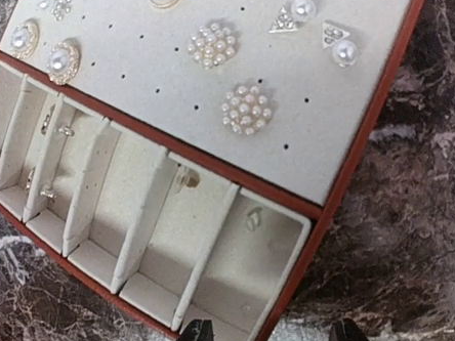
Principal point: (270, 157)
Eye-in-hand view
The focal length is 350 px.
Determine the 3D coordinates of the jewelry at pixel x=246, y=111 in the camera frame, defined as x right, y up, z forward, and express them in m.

(-0.006, 0.012, 0.094)

